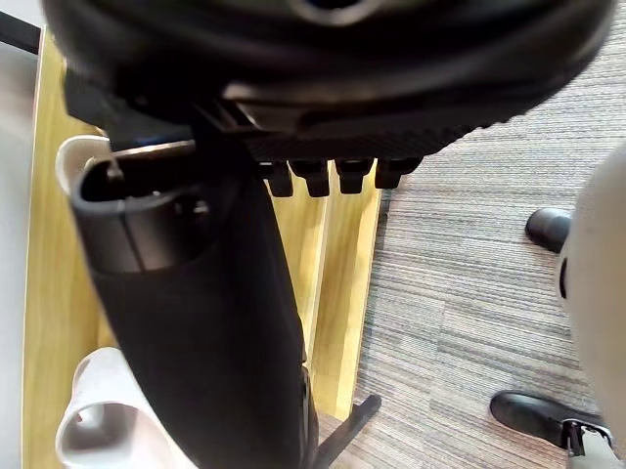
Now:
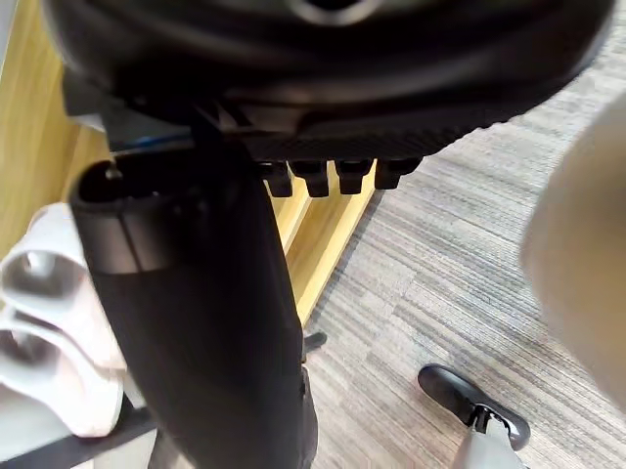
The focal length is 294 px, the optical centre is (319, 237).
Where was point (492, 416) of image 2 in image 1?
[584, 429]
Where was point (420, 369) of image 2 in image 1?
[489, 402]
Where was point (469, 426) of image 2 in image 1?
[565, 448]
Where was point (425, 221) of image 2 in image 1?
[433, 250]
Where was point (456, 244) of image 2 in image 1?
[471, 263]
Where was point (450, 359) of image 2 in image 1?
[515, 380]
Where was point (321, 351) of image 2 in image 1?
[381, 414]
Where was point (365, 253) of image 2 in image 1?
[387, 298]
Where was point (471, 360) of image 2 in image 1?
[538, 374]
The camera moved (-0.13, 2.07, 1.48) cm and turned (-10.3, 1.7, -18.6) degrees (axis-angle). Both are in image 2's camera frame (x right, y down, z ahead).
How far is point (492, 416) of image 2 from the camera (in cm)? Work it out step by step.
Same point in image 1: (584, 429)
Lens distortion: too large to triangulate
Depth by eye ≈ 49.9 cm
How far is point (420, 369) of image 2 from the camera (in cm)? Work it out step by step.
Same point in image 1: (489, 402)
Lens distortion: small
With the camera's turn undone = (489, 402) rotated by (10.3, -1.7, 18.6) degrees = (416, 376)
Shift in y = 376 − 369 = 7 px, too small to triangulate
Depth by eye ≈ 57.7 cm
